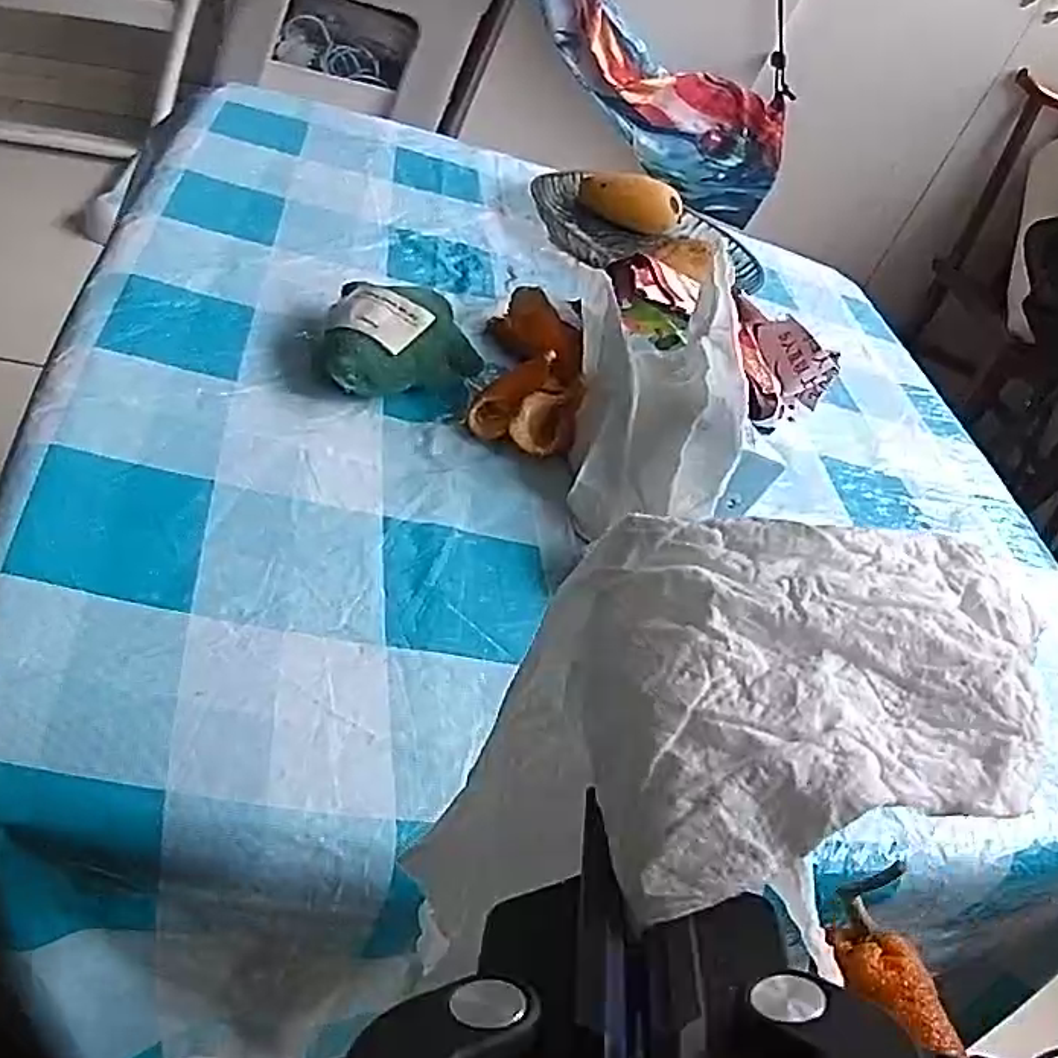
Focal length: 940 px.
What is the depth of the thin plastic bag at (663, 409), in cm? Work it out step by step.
Actual span ≈ 6.1 cm
Edges: (583, 404), (746, 415)
Span in the image = √((746 − 583)² + (415 − 404)²) = 163 px
Distance from the camera = focal length × actual span / span in the image = 940 × 6.1 / 163 = 35.2 cm
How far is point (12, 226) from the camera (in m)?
1.010
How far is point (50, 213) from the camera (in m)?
1.061
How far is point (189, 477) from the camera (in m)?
0.269
